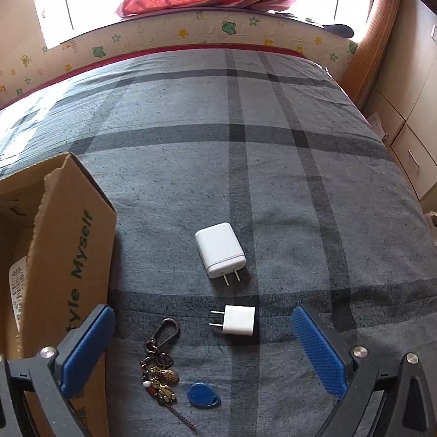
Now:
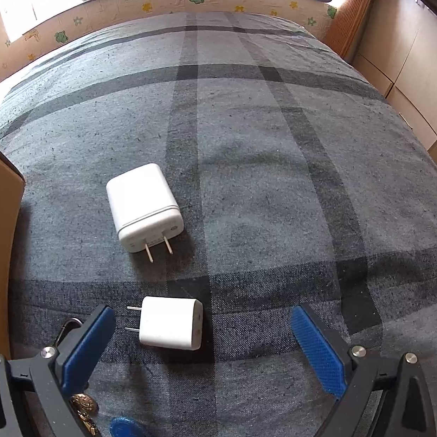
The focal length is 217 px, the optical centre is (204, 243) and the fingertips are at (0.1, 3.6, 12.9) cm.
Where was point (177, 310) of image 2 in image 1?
[246, 313]
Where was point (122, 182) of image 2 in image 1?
[208, 233]
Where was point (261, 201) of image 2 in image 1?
[289, 251]
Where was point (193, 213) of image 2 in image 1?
[249, 256]
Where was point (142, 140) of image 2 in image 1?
[211, 197]
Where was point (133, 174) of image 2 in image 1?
[215, 229]
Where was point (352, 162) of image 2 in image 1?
[351, 222]
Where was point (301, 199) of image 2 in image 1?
[313, 251]
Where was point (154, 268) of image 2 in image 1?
[226, 288]
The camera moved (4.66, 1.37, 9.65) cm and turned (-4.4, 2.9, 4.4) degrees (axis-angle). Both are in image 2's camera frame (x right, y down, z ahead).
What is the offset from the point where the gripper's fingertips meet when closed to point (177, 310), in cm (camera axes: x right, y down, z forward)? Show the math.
Same point in image 1: (246, 313)
Lens distortion: too large to triangulate
Depth ≈ 10.5 cm
Right of the camera ≈ -1.4 cm
Down from the camera ≈ 3.4 cm
Offset = (right, down, depth) - fingertips = (-1.4, 3.4, 10.5) - (0.1, 3.6, 12.9) = (-1.5, -0.2, -2.4) cm
Between the fingers? yes
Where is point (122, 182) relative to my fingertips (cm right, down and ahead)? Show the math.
Same point in image 1: (208, 233)
Lens distortion: too large to triangulate
Depth ≈ 13.6 cm
Right of the camera ≈ -5.6 cm
Down from the camera ≈ -4.2 cm
Offset = (right, down, depth) - fingertips = (-5.6, -4.2, 13.6) - (0.1, 3.6, 12.9) = (-5.7, -7.8, 0.7) cm
Between the fingers? no
